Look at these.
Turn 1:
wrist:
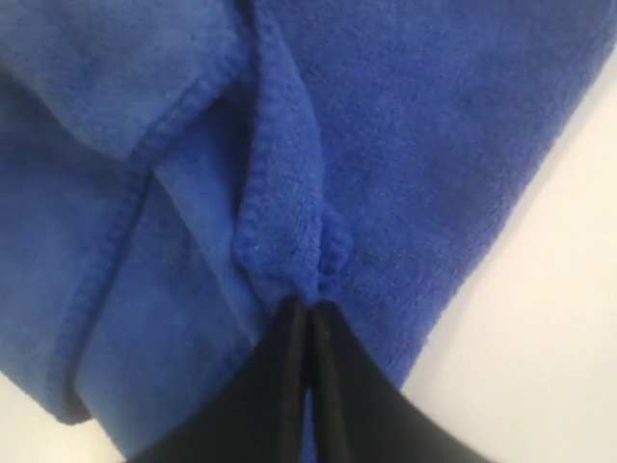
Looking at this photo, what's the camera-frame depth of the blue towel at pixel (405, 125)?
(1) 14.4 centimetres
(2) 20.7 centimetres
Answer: (1)
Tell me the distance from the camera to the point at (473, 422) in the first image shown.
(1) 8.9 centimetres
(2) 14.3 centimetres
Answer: (2)
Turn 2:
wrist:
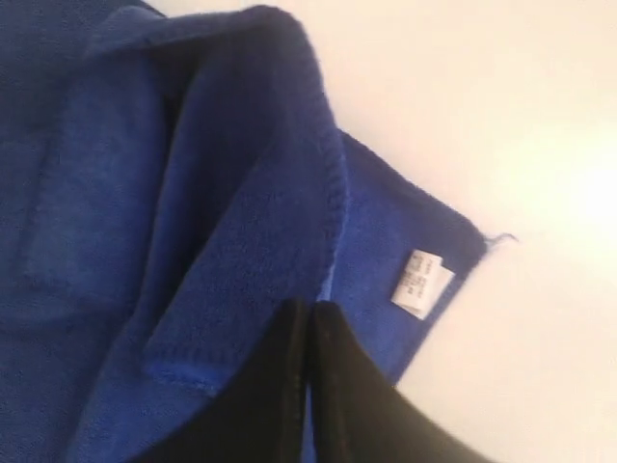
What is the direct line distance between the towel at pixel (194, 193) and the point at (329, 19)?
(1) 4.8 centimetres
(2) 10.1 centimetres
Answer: (2)
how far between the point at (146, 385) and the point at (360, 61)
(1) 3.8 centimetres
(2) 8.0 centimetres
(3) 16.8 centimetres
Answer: (3)
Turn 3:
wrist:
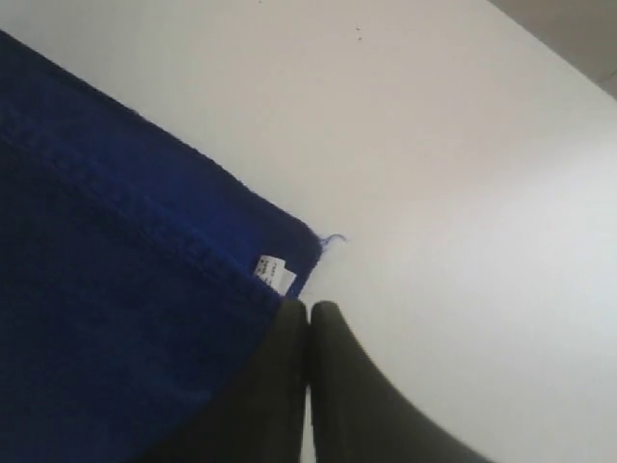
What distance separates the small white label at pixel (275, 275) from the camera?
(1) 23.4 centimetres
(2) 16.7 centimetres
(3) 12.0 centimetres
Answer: (1)
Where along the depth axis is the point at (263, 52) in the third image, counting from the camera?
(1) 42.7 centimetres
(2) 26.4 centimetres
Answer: (2)
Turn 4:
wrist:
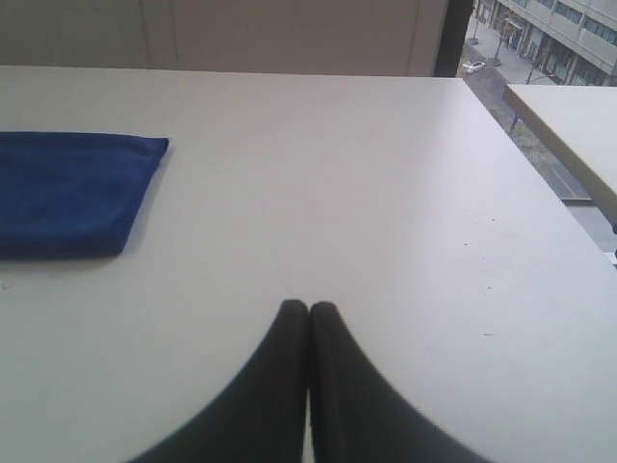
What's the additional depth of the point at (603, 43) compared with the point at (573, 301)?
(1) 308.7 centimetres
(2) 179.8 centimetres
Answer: (2)
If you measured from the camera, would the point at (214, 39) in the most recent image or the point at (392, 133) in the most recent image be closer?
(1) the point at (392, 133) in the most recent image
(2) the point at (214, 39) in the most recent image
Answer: (1)
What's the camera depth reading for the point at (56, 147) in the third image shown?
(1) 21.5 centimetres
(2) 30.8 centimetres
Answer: (1)
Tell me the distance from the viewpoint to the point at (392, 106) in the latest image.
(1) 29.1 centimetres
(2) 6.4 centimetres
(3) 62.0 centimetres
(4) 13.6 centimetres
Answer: (3)
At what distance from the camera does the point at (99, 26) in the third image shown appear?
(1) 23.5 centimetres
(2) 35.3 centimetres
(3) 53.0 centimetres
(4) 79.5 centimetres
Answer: (1)
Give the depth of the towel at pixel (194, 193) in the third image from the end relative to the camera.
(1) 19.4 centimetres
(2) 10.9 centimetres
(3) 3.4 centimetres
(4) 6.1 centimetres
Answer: (1)
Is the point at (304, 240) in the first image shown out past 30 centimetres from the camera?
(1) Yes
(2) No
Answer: (2)
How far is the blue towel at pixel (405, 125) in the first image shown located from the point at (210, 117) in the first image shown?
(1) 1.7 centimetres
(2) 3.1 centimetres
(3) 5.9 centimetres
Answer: (3)
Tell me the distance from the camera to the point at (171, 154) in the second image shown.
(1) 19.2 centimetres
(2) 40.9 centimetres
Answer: (1)
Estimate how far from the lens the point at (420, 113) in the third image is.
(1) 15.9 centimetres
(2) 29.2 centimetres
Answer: (2)
